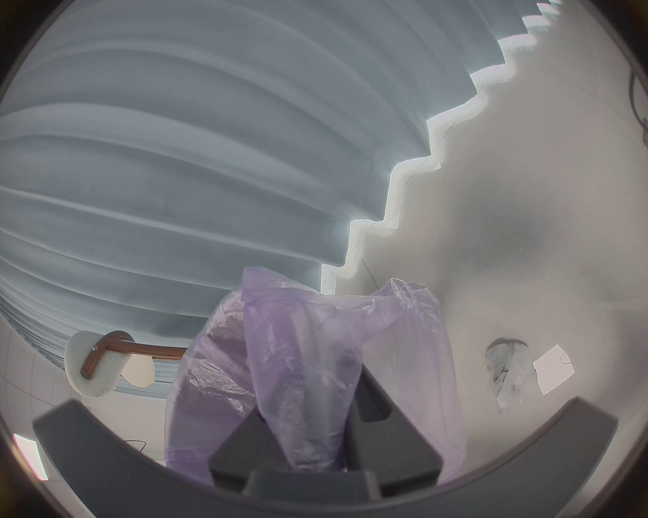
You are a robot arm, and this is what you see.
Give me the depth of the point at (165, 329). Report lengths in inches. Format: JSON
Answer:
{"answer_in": 22.6}
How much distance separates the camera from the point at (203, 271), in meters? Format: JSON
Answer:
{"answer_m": 0.464}
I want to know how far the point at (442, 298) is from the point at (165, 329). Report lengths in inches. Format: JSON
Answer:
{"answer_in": 37.7}
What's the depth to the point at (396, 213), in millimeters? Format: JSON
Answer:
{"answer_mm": 506}
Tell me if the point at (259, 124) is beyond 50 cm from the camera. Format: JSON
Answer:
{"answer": false}
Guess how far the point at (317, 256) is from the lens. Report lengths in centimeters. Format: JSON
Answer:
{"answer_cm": 53.9}
